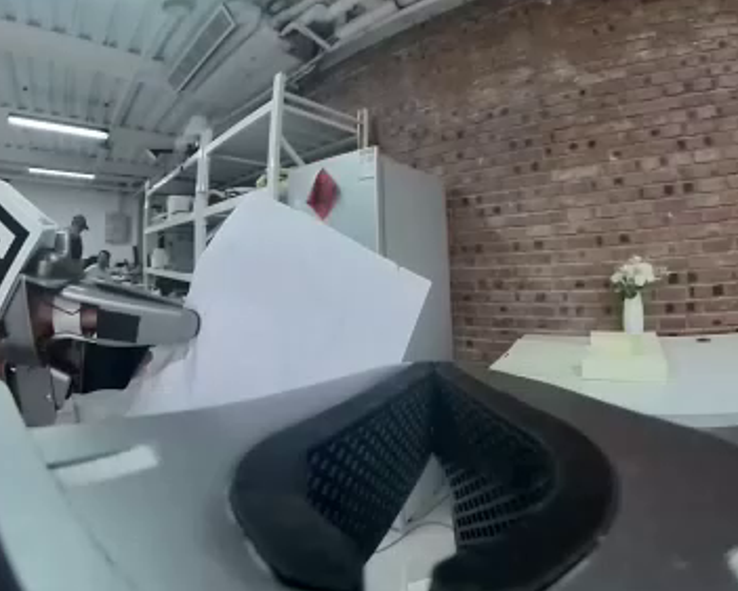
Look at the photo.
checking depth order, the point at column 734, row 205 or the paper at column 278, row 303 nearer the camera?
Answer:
The paper at column 278, row 303 is the nearer one.
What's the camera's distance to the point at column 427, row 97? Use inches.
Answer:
The depth is 58.1 inches.
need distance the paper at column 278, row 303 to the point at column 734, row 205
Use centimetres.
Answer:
It's about 145.9 centimetres.
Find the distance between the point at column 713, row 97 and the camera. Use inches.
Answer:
Roughly 23.3 inches from the viewpoint.
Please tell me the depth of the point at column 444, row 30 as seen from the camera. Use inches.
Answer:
Depth: 52.4 inches.
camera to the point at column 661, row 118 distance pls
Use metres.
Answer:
The point at column 661, row 118 sits about 0.763 metres away.
